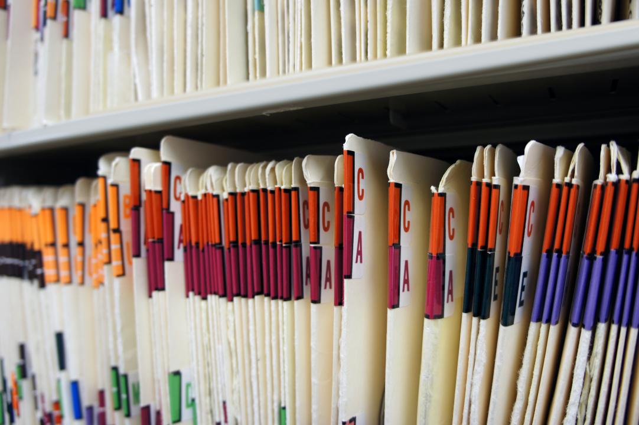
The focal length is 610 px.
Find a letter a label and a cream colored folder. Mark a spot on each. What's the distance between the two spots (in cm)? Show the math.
Letter a label: at (358, 247), depth ≈ 36.8 cm
Cream colored folder: at (364, 280), depth ≈ 37.6 cm
Difference in the image plane ≈ 2.1 cm
Depth difference = 37.6 - 36.8 = 0.8 cm
Total distance = sqrt(difference in the image plane^2 + depth difference^2) = sqrt(2.1^2 + 0.8^2) = 2.2 cm
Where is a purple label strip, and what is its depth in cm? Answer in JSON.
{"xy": [593, 293], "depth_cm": 32.3}
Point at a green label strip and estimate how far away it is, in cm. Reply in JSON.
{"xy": [175, 395], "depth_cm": 45.7}
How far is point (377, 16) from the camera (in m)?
0.384
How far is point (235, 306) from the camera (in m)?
0.424
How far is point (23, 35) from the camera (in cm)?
57.2
